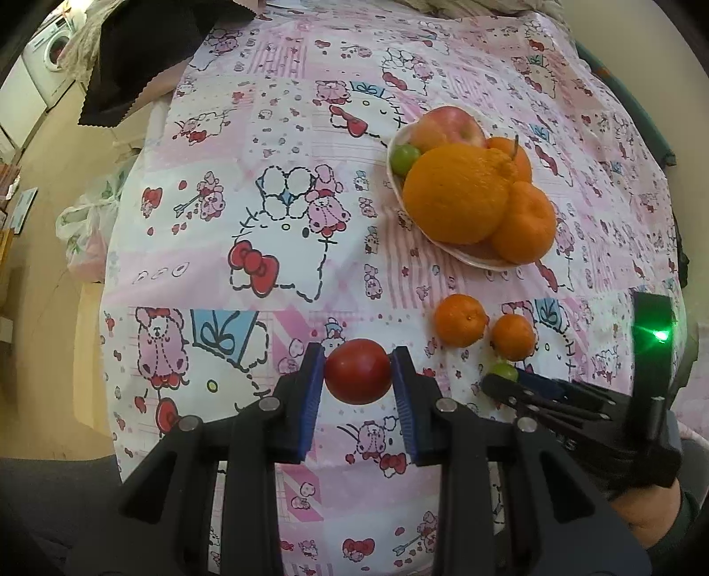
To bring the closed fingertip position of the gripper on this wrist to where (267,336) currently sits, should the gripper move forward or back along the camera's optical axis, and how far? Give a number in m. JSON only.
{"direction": "forward", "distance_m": 0.055}

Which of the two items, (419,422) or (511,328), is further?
(511,328)

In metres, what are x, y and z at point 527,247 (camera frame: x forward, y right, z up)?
(0.210, 0.154, 0.032)

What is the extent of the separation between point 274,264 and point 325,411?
11.6 cm

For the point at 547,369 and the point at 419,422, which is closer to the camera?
the point at 419,422

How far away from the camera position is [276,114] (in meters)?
0.256

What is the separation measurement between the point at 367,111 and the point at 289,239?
205 mm

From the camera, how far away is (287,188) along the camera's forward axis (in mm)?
237

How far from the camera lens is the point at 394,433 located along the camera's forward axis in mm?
187

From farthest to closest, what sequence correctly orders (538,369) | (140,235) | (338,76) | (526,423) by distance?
(338,76) → (538,369) → (140,235) → (526,423)

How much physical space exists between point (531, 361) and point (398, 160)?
248 millimetres

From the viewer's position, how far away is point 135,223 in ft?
0.644

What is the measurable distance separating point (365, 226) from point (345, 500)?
228mm

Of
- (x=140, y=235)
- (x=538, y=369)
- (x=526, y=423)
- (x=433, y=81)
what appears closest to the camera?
(x=526, y=423)

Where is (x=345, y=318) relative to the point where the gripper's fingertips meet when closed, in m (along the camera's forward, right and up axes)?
(0.080, -0.008, 0.008)

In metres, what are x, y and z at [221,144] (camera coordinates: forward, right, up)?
(0.232, -0.140, 0.144)

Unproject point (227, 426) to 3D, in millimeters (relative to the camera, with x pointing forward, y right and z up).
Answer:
(67, -38, -43)

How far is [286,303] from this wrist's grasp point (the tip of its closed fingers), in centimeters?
8.2

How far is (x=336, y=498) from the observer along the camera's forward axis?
16.0cm

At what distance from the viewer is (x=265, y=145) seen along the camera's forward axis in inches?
9.56

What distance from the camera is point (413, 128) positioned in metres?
0.251

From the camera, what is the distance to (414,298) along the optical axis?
0.233 m

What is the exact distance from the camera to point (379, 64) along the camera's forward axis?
1.108ft

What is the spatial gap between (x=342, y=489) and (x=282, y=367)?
0.106 meters

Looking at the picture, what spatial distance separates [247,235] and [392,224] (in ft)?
0.422

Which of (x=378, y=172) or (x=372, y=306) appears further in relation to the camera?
(x=378, y=172)

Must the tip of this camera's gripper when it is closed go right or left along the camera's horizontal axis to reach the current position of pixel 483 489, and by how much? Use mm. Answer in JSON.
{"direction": "right", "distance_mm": 28}
